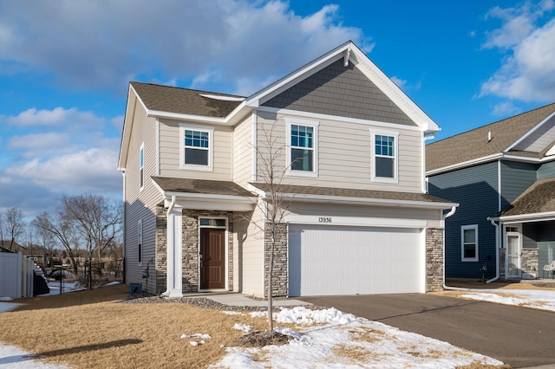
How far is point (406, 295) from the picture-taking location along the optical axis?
51.8 feet

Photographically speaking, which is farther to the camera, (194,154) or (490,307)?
(194,154)

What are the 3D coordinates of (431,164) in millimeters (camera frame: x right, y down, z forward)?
(7881, -1043, 26688)

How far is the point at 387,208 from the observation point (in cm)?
1648

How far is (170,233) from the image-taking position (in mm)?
14617

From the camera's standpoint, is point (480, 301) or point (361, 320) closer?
point (361, 320)

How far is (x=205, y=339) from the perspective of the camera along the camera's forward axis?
877 centimetres

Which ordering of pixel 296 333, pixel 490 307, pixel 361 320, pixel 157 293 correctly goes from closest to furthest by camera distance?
pixel 296 333 → pixel 361 320 → pixel 490 307 → pixel 157 293

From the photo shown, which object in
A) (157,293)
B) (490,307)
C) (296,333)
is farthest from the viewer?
(157,293)

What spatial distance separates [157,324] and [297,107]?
336 inches

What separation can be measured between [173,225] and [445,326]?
7.73 metres

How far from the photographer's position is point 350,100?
17109mm

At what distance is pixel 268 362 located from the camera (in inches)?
297

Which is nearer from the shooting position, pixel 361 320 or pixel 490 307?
pixel 361 320

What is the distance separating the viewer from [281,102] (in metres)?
16.1

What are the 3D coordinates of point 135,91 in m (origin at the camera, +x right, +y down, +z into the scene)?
(-4.99, -3.28, 18.36)

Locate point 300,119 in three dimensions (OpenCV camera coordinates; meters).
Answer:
(0.72, -2.04, 16.23)

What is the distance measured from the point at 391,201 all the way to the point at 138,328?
899cm

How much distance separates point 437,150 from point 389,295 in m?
15.0

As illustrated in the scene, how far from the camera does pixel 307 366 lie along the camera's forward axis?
24.3 feet

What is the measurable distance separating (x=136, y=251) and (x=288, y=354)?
13.7 m

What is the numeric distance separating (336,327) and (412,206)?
296 inches

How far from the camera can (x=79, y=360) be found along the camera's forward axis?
7.38 meters
